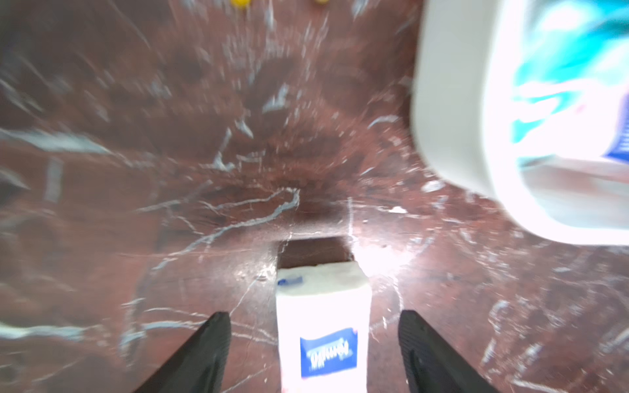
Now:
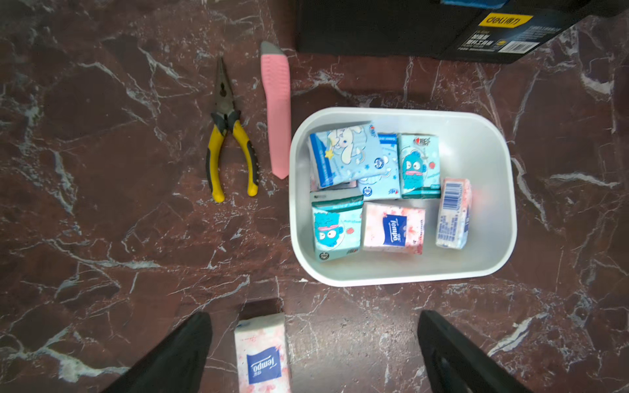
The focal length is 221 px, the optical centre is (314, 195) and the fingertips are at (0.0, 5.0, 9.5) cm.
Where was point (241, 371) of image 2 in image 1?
[288, 358]
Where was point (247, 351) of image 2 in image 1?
[301, 333]
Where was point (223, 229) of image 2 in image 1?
[246, 82]
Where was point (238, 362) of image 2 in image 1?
[281, 342]
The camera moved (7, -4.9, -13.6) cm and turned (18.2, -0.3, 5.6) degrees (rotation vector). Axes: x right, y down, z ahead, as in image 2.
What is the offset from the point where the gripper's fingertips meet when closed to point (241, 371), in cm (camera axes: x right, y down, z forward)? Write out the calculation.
Match in image 1: (288, 358)
Lens distortion: small
Corrected for the turn = (288, 358) rotated by (-18.2, 0.3, -5.6) degrees = (306, 509)
Parallax in y = 509 - 371 = 138 px
Pixels from centre = 509 - 195 = 314 px
Depth = (focal length · move down - pixels from centre · move ahead) / parallax = (221 · (-4.9) - 314 · (-13.6)) / 138 = (-1082.9 - (-4270.4)) / 138 = 3187.5 / 138 = 23.1 cm
Right of the camera ≈ -7.6 cm
Down from the camera ≈ 17.3 cm
Offset = (right, down, depth) - fingertips = (-7.6, 17.3, 23.1) - (0.0, 5.0, 9.5) = (-7.6, 12.3, 13.6) cm
Between the fingers? no
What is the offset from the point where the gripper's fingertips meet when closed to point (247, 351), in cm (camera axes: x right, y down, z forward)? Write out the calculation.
Match in image 1: (301, 333)
Lens distortion: small
Corrected for the turn = (301, 333) rotated by (-18.2, 0.3, -5.6) degrees = (320, 461)
Parallax in y = 461 - 351 = 110 px
Pixels from centre = 461 - 195 = 266 px
Depth = (focal length · move down - pixels from centre · move ahead) / parallax = (221 · (-4.9) - 266 · (-13.6)) / 110 = (-1082.9 - (-3617.6)) / 110 = 2534.7 / 110 = 23.0 cm
Right of the camera ≈ -7.0 cm
Down from the camera ≈ 15.2 cm
Offset = (right, down, depth) - fingertips = (-7.0, 15.2, 23.0) - (0.0, 5.0, 9.5) = (-7.0, 10.2, 13.5) cm
Between the fingers? no
